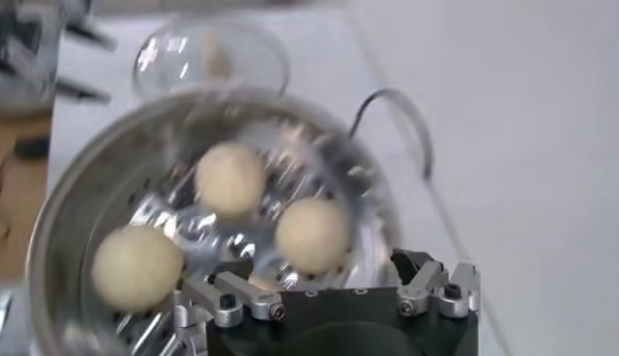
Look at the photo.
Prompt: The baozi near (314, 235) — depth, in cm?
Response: 31.5 cm

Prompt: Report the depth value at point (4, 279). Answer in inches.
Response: 42.2 in

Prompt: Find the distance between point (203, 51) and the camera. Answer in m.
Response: 0.611 m

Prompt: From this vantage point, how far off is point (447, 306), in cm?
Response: 14.5 cm

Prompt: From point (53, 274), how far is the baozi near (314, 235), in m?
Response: 0.218 m

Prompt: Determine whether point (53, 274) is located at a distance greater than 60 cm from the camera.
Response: no

